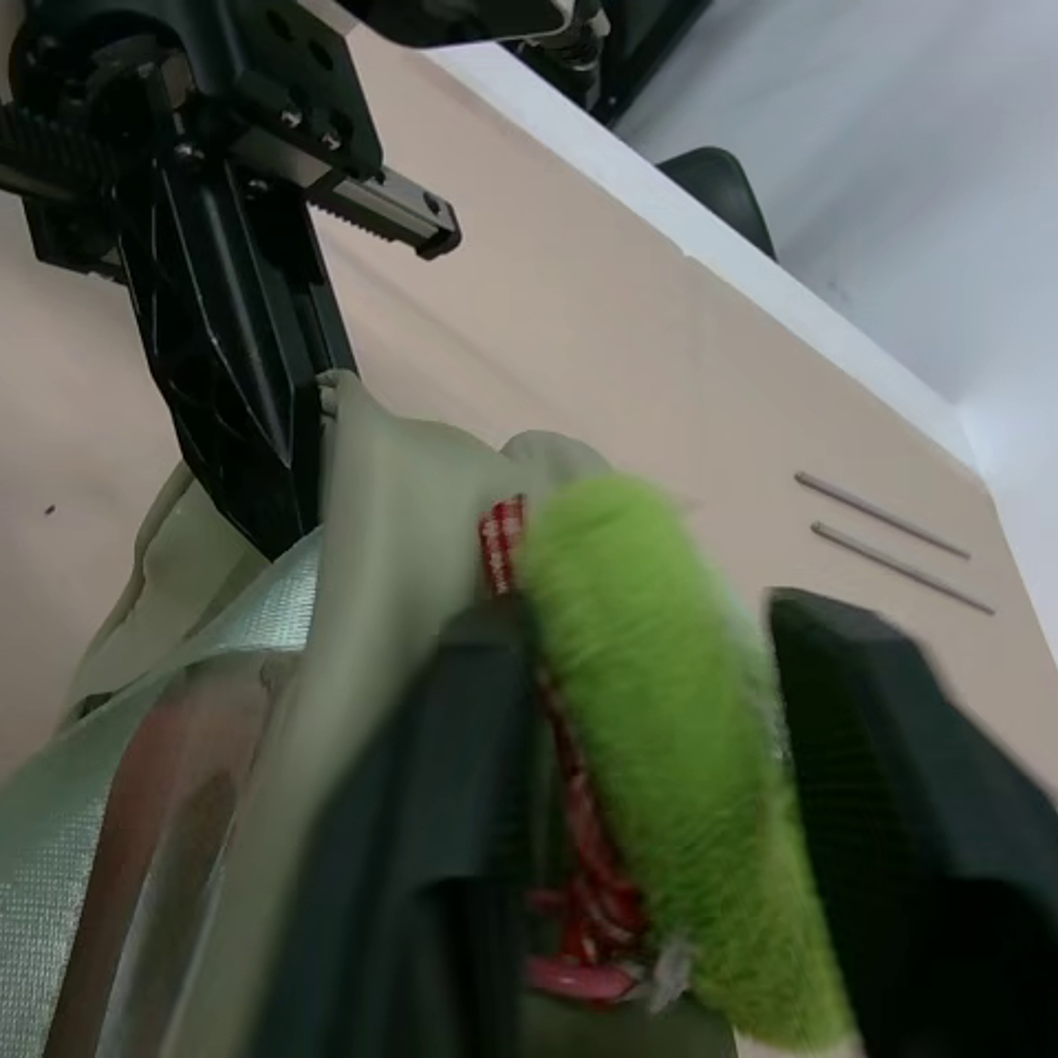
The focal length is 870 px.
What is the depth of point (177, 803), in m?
0.104
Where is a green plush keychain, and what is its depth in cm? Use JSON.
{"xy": [664, 682], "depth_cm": 9.2}
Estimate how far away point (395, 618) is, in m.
0.093
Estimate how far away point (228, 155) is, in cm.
14.2
